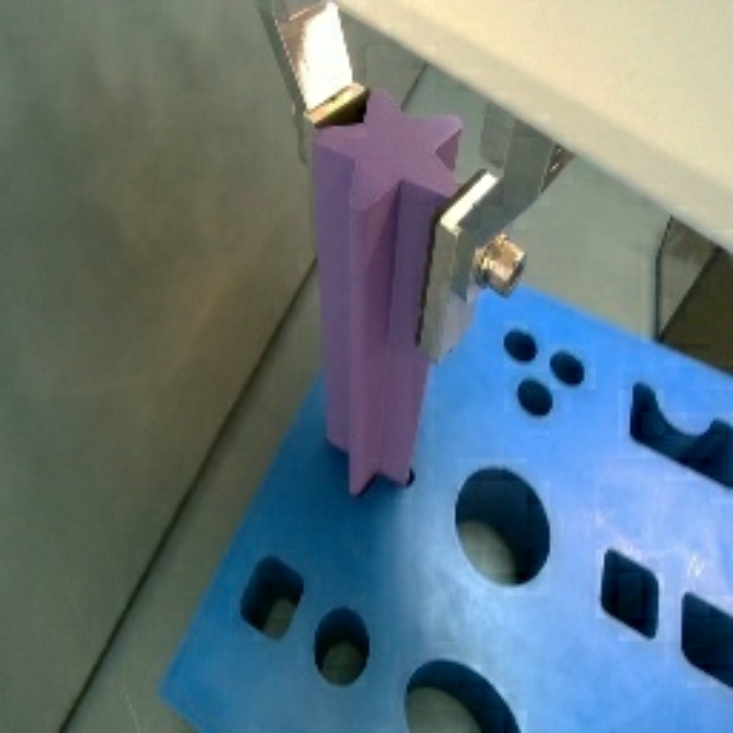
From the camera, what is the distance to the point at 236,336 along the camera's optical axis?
12.02 inches

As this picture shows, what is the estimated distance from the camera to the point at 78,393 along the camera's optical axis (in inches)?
8.92

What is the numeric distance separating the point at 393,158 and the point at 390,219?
1.3 cm

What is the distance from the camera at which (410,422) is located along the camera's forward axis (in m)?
0.173

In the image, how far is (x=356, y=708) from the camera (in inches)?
6.82

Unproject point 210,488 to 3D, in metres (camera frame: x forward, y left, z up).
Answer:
(0.268, 0.088, -0.053)

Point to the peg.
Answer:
(373, 287)

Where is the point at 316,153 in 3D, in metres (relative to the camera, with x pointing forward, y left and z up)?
(0.124, 0.011, 0.045)

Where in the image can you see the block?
(559, 645)

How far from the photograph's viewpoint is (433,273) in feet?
0.387

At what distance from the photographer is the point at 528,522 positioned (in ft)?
0.744

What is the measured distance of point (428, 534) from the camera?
8.09 inches

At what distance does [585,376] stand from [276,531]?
177mm

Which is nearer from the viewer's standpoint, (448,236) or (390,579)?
(448,236)

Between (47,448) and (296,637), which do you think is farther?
(47,448)

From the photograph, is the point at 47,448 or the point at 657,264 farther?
the point at 657,264

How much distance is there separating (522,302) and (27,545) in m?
0.277

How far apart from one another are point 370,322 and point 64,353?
0.172 m

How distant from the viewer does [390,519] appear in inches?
8.21
